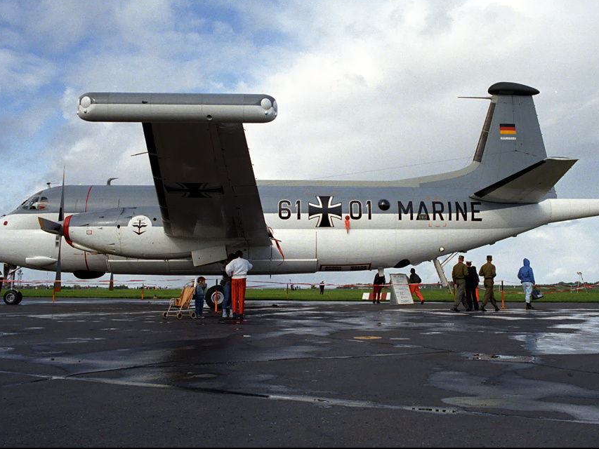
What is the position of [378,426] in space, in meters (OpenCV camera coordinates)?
(0.54, 1.36, 3.50)

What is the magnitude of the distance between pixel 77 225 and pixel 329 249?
29.7 ft

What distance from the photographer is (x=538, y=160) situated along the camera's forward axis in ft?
72.0

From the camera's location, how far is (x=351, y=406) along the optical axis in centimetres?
406

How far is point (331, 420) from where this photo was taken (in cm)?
364

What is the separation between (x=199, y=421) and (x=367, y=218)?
662 inches

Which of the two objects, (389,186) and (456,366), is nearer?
(456,366)

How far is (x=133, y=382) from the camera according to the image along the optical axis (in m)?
5.08

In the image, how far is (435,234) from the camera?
2034 centimetres

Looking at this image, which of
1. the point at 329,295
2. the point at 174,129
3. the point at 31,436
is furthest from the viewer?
the point at 329,295

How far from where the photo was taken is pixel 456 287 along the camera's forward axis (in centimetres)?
1740

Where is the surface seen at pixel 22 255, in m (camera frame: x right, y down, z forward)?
(-10.96, 1.20, 20.68)

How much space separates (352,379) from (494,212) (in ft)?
56.2

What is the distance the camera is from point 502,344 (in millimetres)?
7956

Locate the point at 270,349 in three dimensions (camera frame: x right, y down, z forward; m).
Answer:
(-0.42, 1.79, 7.47)

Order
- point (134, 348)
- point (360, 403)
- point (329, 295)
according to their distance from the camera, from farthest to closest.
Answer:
point (329, 295) → point (134, 348) → point (360, 403)

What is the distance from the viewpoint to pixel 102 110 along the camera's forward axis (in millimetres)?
10424

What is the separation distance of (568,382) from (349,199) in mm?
15422

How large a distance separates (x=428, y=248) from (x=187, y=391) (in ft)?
55.6

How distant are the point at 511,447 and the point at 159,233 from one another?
1644 centimetres

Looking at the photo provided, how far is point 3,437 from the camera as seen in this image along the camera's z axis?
3290 mm

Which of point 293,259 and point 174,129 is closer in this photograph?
point 174,129

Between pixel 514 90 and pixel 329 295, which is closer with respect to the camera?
pixel 514 90
